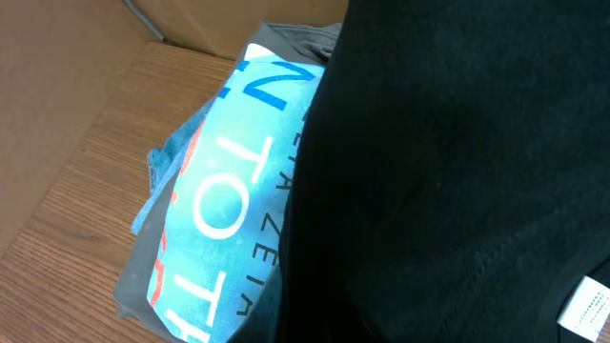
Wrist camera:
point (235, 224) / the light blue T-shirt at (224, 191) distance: 1.9 cm
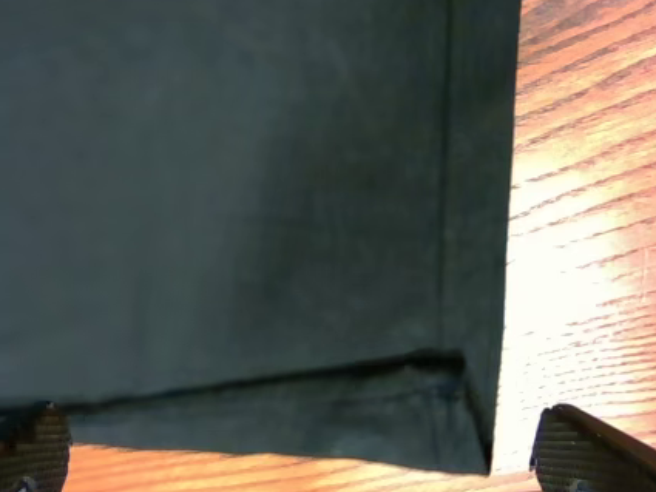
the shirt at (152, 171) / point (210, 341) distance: 7.8 cm
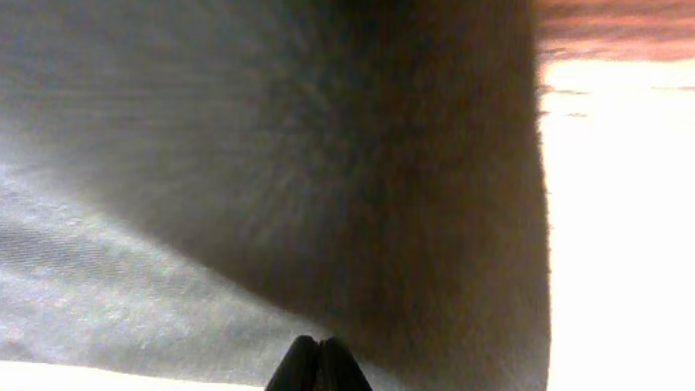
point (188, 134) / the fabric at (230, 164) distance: 1.0 cm
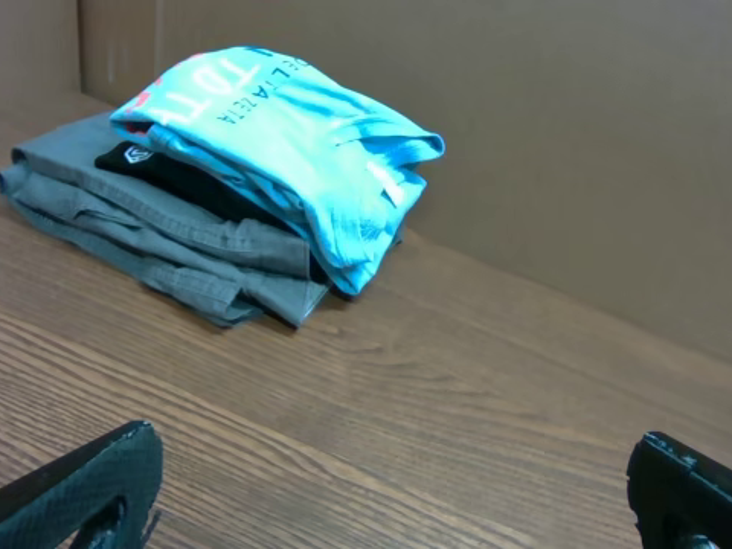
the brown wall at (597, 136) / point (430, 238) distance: 22.2 cm
